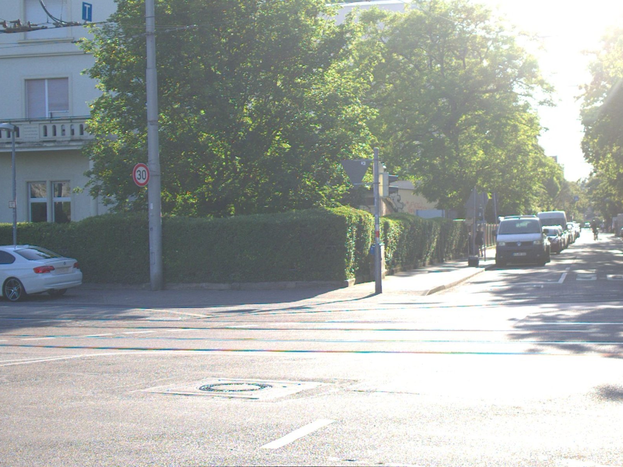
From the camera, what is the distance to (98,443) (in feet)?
29.4

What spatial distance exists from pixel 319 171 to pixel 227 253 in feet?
21.3

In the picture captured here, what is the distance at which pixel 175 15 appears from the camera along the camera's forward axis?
124 ft

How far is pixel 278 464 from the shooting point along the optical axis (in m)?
8.07

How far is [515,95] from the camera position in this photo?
243ft

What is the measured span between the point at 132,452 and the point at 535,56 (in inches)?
2576

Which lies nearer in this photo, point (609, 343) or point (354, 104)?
point (609, 343)

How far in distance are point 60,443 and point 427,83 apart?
64275 mm

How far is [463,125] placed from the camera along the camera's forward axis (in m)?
76.7

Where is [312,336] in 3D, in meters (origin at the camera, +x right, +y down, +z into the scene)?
(0.01, 1.45, 18.89)

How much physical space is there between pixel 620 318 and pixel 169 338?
737 centimetres

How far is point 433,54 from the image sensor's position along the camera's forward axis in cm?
7188

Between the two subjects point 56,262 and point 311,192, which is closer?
point 56,262

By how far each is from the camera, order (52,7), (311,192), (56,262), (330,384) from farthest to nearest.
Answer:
(52,7)
(311,192)
(56,262)
(330,384)

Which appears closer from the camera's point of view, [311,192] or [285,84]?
[311,192]

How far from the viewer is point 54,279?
32922mm

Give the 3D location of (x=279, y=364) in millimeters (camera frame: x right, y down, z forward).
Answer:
(-353, 1428, 14590)

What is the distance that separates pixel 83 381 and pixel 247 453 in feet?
16.1

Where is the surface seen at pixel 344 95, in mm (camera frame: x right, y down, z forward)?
(988, -4071, 39777)

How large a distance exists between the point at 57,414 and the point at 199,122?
30.8 metres

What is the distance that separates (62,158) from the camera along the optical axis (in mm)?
56605

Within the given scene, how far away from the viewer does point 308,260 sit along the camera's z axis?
112ft

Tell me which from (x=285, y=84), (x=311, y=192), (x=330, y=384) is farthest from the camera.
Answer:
(x=285, y=84)
